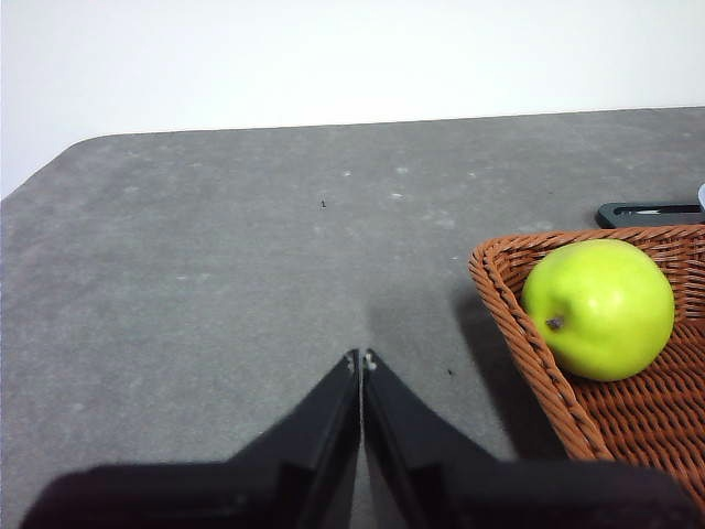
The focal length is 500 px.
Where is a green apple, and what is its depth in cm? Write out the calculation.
Pixel: (596, 297)
Opposite edges: (566, 246), (641, 369)
Size in the image = sqrt((641 - 566)^2 + (369 - 246)^2) = 144 px
True size: about 7.1 cm
Distance from the camera = focal length * true size / size in the image = 500 * 7.1 / 144 = 24.7 cm
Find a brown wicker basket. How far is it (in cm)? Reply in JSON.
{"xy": [642, 419], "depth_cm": 25.5}
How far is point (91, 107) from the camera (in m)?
0.72
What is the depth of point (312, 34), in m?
0.70
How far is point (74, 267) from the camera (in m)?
0.42
